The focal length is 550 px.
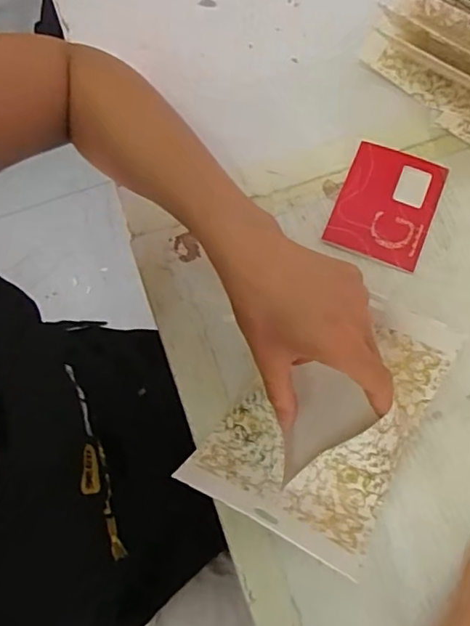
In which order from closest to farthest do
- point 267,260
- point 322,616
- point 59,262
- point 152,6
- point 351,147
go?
point 267,260
point 322,616
point 351,147
point 152,6
point 59,262

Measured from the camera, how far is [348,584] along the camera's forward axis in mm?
377

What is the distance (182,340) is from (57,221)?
1.026 m

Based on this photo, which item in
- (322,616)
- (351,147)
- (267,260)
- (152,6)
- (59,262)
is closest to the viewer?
(267,260)

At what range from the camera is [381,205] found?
0.463 m

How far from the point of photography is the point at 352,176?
47.9 centimetres

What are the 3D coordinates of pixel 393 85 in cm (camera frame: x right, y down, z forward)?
(14.4, -20.8, 50.5)

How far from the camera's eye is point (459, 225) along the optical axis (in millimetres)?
459

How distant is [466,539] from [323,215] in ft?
0.893

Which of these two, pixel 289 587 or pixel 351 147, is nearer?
pixel 289 587

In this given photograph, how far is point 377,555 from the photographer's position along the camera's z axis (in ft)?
1.266

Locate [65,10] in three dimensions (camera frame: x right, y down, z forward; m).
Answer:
(-0.170, -0.304, 0.564)

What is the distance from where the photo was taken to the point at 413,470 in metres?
0.403

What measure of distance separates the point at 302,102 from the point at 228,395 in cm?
28.4

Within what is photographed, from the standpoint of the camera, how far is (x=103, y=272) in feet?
4.308

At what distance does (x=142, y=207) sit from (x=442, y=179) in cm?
25.8

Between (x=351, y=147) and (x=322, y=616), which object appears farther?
(x=351, y=147)

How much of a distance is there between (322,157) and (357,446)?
26.1 cm

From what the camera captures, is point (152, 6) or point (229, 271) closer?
point (229, 271)

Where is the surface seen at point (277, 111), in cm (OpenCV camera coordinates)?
(4.0, -18.7, 51.7)

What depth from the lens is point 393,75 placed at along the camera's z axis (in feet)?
1.655

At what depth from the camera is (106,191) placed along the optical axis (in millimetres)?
1391

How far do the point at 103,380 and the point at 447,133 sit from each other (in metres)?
0.423
